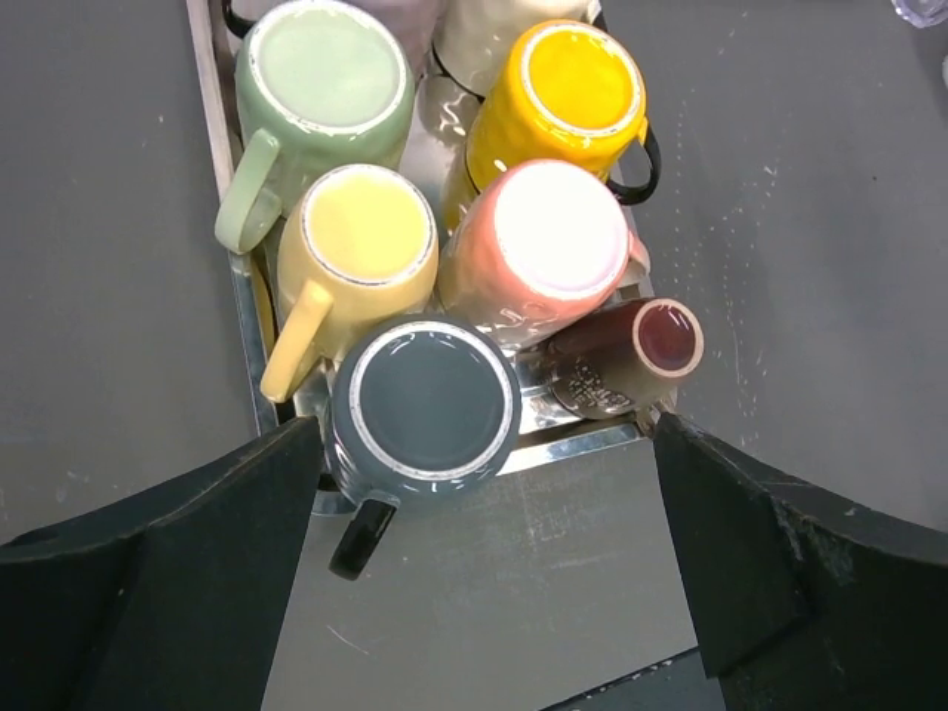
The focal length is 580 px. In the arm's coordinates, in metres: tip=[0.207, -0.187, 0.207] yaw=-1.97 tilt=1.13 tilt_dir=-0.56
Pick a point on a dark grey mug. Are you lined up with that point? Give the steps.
Dark grey mug: at (427, 405)
Going straight down, the gripper lands at: (416, 455)
Offset right in the picture ≈ 0.005 m
Offset up in the picture ≈ 0.022 m
Picture right, in the arm's axes = (cos(yaw), sin(yaw)) = (cos(-1.97), sin(-1.97)) = (-0.389, -0.921)
Picture up, in the arm's axes = (-sin(yaw), cos(yaw)) = (0.921, -0.389)
Move = offset right × picture right + offset up × picture up = 0.005 × (-0.389, -0.921) + 0.022 × (0.921, -0.389) = (0.018, -0.013) m
Target = tip + move = (0.207, -0.187) + (0.018, -0.013) = (0.225, -0.200) m
Length of the move = √(0.018² + (-0.013)²) = 0.022 m
Lined up (within 0.02 m)? 0.022 ≥ 0.02, so no
